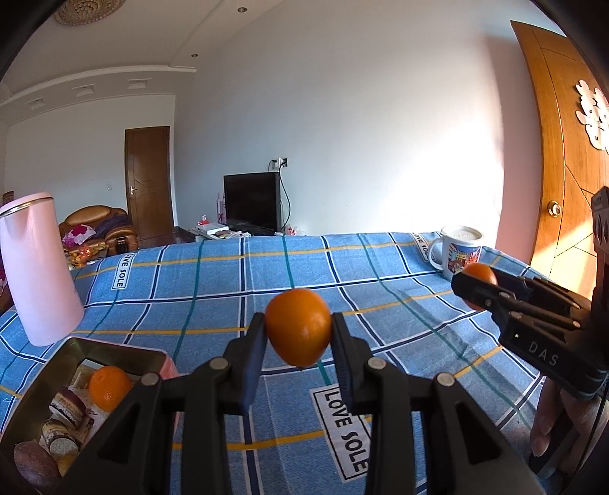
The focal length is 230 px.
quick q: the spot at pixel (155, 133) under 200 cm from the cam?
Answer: no
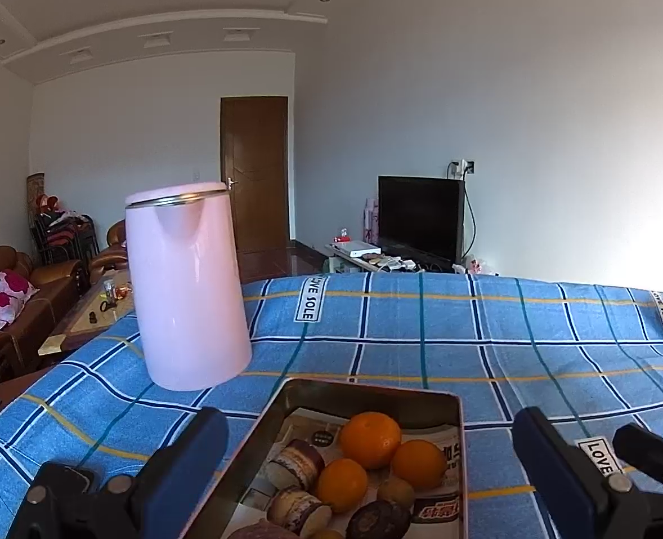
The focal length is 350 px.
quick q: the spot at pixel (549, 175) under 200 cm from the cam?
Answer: yes
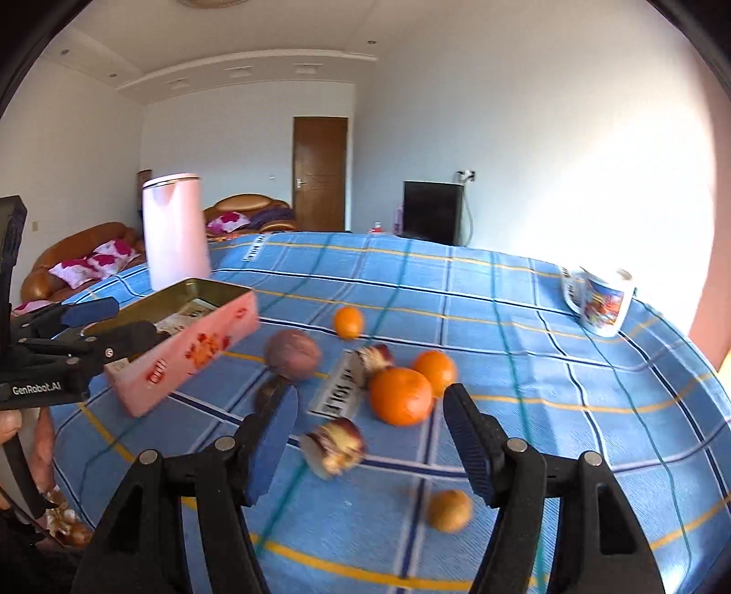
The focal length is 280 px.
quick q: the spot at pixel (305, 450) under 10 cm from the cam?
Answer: no
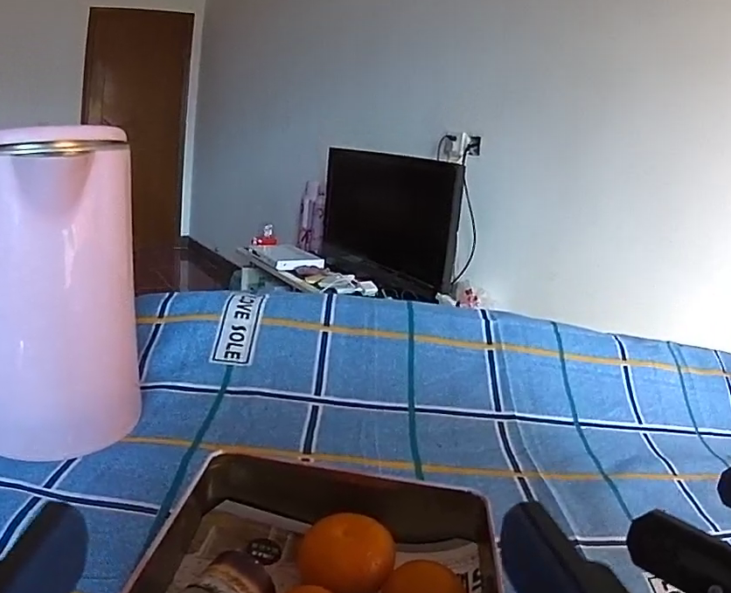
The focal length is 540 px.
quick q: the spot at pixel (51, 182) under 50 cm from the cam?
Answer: yes
